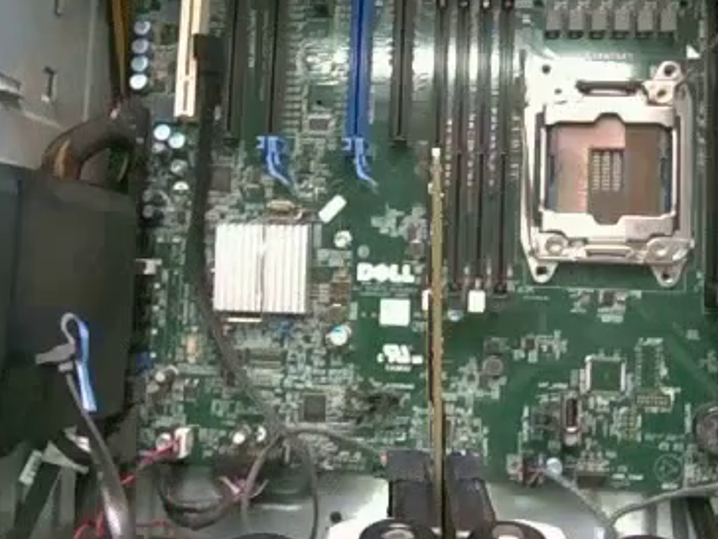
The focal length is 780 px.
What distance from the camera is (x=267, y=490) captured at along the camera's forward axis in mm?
379

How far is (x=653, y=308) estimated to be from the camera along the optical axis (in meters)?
0.349

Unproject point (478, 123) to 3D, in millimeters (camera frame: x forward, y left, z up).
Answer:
(359, -56, 68)

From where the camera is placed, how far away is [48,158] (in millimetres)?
318

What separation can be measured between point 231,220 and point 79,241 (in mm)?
85

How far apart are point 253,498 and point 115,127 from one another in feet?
0.604

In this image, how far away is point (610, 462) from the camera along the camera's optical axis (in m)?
0.351

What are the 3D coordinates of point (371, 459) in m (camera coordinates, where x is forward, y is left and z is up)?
(0.367, -0.006, -0.087)

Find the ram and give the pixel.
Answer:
[440, 330]

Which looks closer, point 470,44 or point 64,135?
point 64,135

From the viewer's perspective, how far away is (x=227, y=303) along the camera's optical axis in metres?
0.371

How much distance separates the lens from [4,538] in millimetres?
318

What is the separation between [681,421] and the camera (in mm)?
347

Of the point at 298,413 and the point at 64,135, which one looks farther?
the point at 298,413

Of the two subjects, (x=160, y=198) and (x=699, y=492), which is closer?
(x=699, y=492)

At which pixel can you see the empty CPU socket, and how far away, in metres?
[608, 160], 0.351 metres

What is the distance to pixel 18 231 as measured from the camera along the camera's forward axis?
0.271 metres

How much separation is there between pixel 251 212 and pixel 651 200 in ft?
0.615

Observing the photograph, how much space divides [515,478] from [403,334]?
0.082 meters

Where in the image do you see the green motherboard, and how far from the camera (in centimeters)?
[348, 308], 37.0 centimeters
